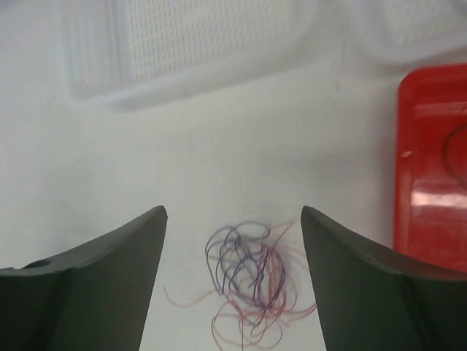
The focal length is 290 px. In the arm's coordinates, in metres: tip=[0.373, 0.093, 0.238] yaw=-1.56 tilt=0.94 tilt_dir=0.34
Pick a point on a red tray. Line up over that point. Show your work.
Red tray: pixel (430, 228)
Spot straight below the gripper: (313, 183)
Error right in the picture ≈ 0.127 m
Error up in the picture ≈ -0.046 m
Picture right, in the arm's axes = (cos(yaw), sin(yaw)) = (cos(-1.56), sin(-1.56)) = (0.011, -1.000)
Picture up, in the arm's axes = (-sin(yaw), cos(yaw)) = (1.000, 0.011)
Move = error right · picture right + error up · picture up = 0.127 · (0.011, -1.000) + (-0.046) · (1.000, 0.011) = (-0.045, -0.128) m
Target = tip + move = (0.373, 0.093) + (-0.045, -0.128) = (0.328, -0.035) m
Length of the move = √((-0.045)² + (-0.128)²) = 0.136 m
Lined up before moving (within 0.02 m)? 0.136 ≥ 0.02, so no
